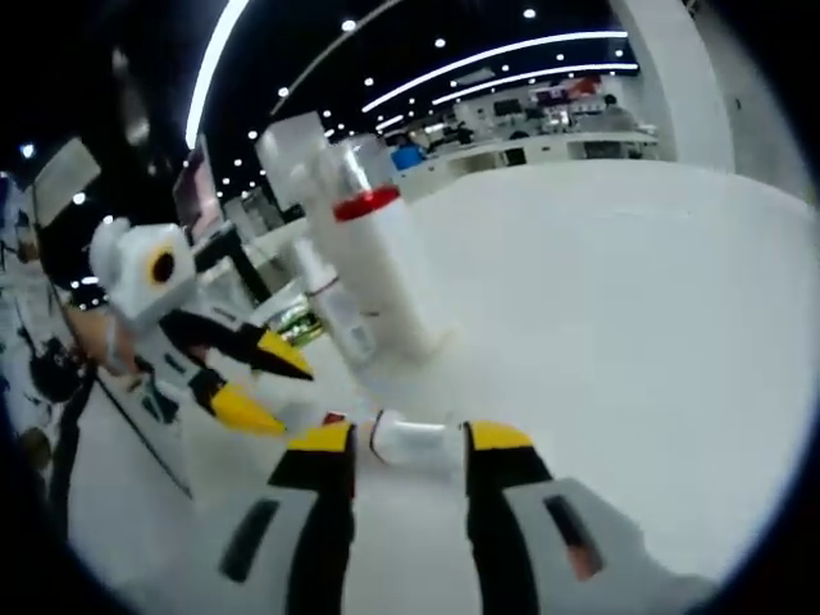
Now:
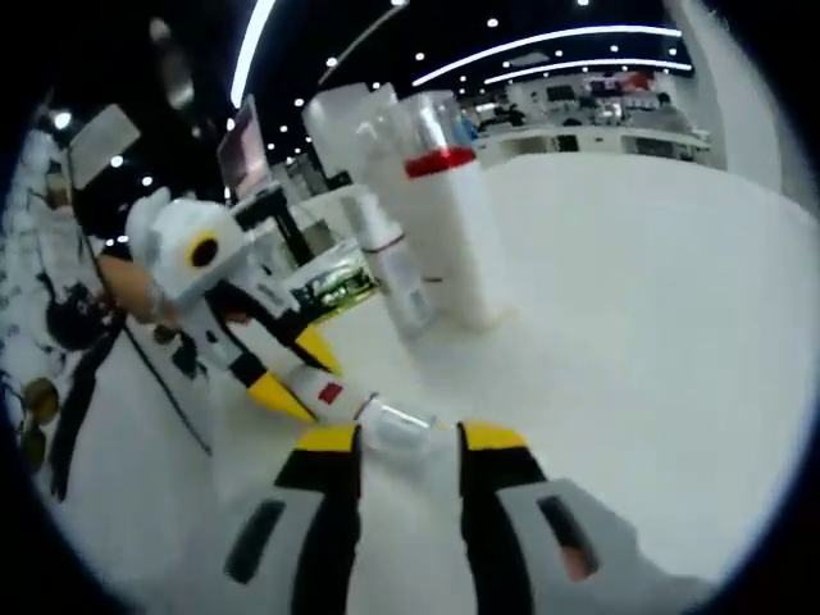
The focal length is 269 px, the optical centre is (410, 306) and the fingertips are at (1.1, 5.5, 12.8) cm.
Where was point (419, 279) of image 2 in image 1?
[359, 316]
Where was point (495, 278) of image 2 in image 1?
[428, 304]
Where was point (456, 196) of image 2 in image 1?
[382, 236]
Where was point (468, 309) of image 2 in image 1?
[407, 339]
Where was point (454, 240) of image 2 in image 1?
[384, 276]
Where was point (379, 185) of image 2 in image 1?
[314, 229]
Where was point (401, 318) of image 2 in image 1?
[347, 353]
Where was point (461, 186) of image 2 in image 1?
[386, 225]
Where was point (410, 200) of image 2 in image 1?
[341, 243]
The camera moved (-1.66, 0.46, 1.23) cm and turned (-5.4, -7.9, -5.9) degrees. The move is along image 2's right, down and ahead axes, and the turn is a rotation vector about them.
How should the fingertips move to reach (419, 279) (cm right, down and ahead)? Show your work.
Same point in image 1: (359, 316)
Lens distortion: small
Corrected for the turn = (359, 316) rotated by (5.4, 7.9, 5.9) degrees = (397, 287)
Disparity in x = 397 − 419 = -22 px
Pixels from centre = 397 − 410 = -13 px
Depth = (focal length × move right − pixels from centre × move ahead) ÷ disparity = (269 × (-1.66) − (-13) × 1.23) ÷ (-22) = (-446.54 − (-15.99)) ÷ (-22) = -430.55 ÷ (-22) = 19.6 cm
Right of the camera = (x − centre x) × depth ÷ focal length = (419 − 410) × 19.6 ÷ 269 = 0.7 cm
Down from the camera = (y − centre y) × depth ÷ focal length = (279 − 306) × 19.6 ÷ 269 = -2.0 cm
Offset = (right, down, depth) − fingertips = (0.7, -2.0, 19.6) − (1.1, 5.5, 12.8) = (-0.4, -7.5, 6.8) cm
Between the fingers? no
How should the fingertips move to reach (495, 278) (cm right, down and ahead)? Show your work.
Same point in image 1: (428, 304)
Lens distortion: too large to triangulate
Depth by eye ≈ 16.9 cm
Right of the camera ≈ 5.5 cm
Down from the camera ≈ -1.8 cm
Offset = (right, down, depth) − fingertips = (5.5, -1.8, 16.9) − (1.1, 5.5, 12.8) = (4.4, -7.3, 4.1) cm
Between the fingers? no
